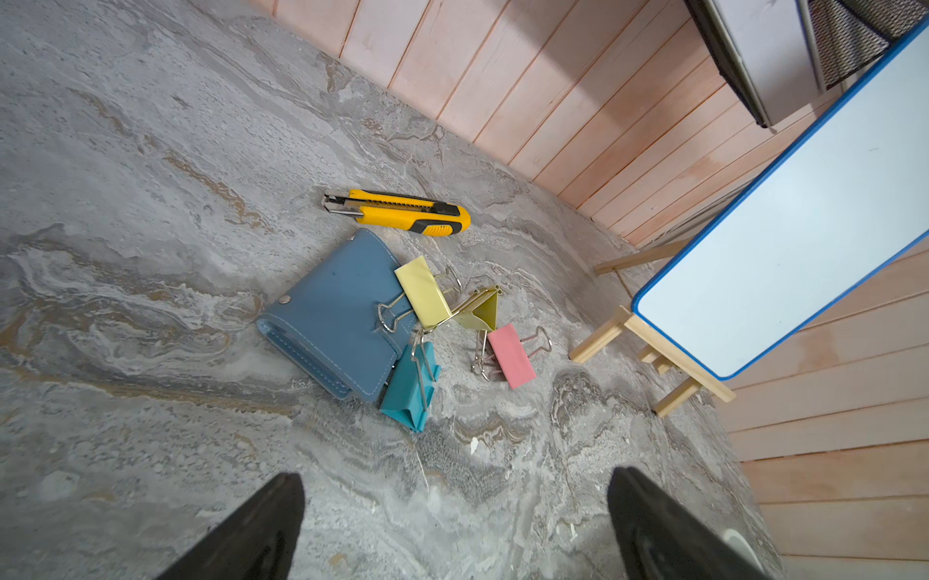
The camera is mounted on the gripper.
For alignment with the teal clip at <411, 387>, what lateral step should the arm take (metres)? 0.03 m to the left
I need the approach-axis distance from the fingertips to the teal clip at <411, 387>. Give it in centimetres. approximately 10 cm
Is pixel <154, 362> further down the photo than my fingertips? no
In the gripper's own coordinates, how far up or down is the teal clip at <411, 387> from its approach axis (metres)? 0.06 m down
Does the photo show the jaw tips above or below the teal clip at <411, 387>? below
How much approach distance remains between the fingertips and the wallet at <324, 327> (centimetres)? approximately 10 cm
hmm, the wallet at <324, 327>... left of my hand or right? left
